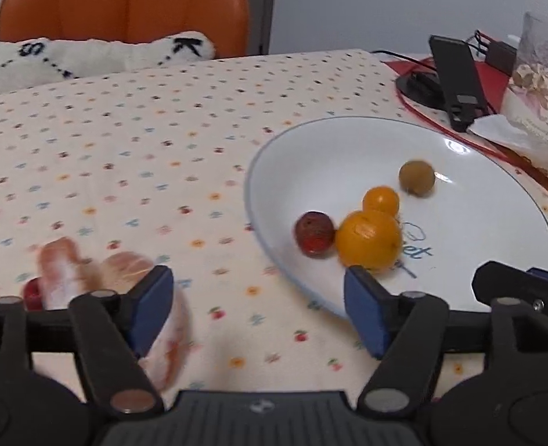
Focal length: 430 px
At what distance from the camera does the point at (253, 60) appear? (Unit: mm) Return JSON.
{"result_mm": 505}

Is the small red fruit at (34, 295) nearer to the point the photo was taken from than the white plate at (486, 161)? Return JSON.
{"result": true}

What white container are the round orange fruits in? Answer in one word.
Bowl

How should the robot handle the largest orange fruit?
Grip it gently so that its skin isn't squashed or torn.

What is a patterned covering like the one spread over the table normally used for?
It is used to protect and decorate the tabletop.

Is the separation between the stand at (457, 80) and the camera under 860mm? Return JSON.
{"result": true}

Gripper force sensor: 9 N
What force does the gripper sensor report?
9 N

